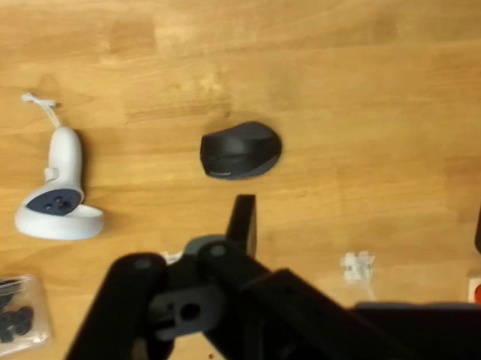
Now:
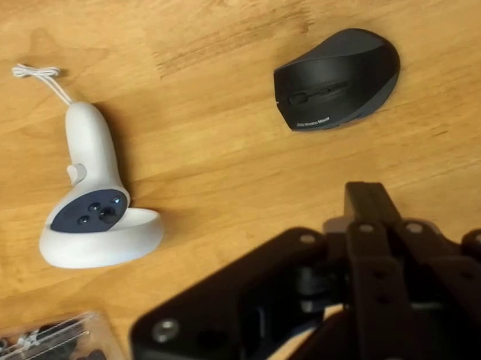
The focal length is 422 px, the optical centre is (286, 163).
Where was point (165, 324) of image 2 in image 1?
on the gripper
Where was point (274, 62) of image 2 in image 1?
[203, 130]
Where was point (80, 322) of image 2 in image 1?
[19, 282]
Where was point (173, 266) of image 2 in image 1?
[102, 252]
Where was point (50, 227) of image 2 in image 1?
[26, 206]
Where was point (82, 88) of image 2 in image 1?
[69, 118]
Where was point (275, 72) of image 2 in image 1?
[203, 136]
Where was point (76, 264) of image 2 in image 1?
[40, 236]
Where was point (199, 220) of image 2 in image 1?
[130, 222]
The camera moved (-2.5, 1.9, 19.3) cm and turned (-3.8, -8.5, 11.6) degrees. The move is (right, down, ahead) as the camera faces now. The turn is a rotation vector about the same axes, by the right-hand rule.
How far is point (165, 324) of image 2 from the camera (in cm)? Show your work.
Match in image 1: it moves with the camera, so can't triangulate
Depth by eye ≈ 8.7 cm
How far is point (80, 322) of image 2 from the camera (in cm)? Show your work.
Match in image 1: (19, 282)
Lens distortion: small
With the camera's turn undone = (19, 282) rotated by (3.8, 8.5, -11.6) degrees = (127, 285)
Parallax in x = 127 - 80 = 47 px
Pixels from centre = 127 - 286 = -159 px
Depth = (focal length * move right - pixels from centre * move ahead) / parallax = (422 * (-2.5) - (-159) * 19.3) / 47 = (-1055 - (-3068.7)) / 47 = 2013.7 / 47 = 42.8 cm
